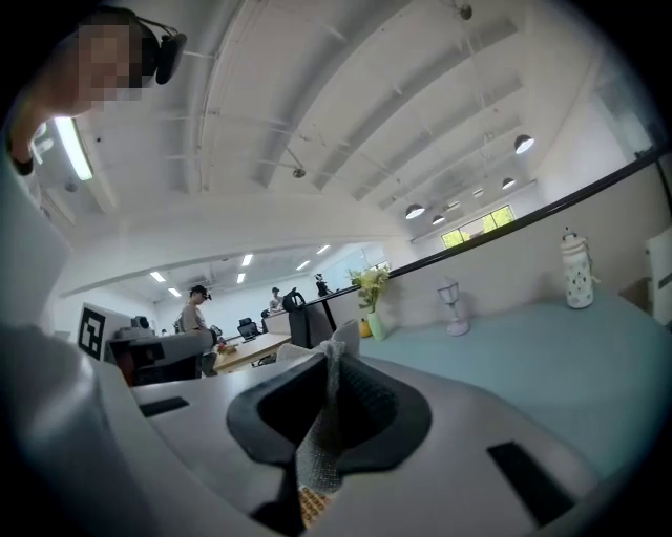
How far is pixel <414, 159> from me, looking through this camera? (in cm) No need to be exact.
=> 337
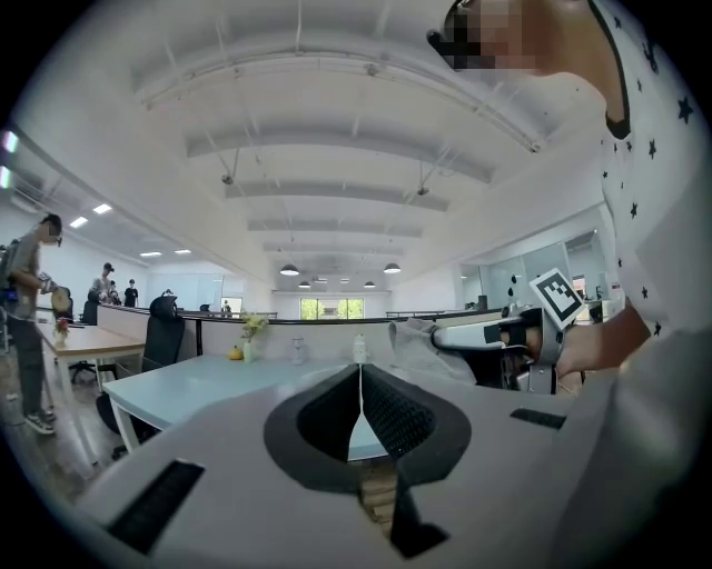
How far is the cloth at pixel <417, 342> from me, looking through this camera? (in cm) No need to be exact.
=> 18
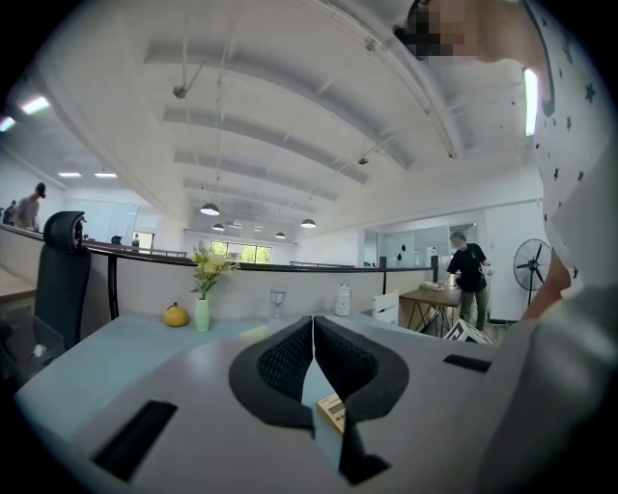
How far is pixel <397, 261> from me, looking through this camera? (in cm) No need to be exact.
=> 475
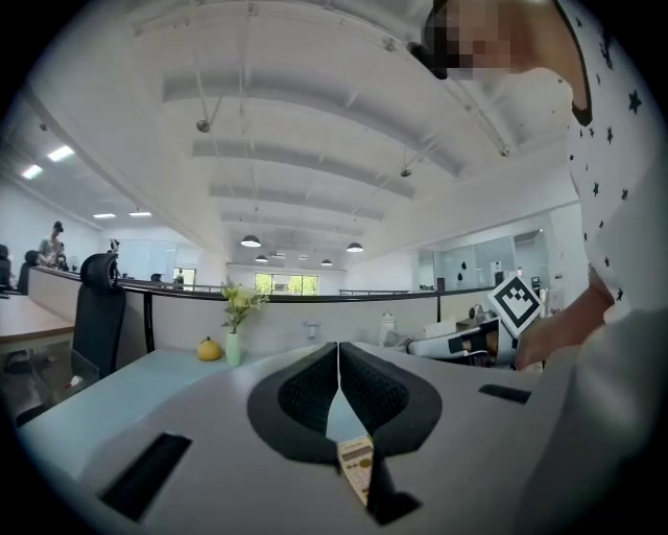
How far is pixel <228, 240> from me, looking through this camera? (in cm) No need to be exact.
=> 521
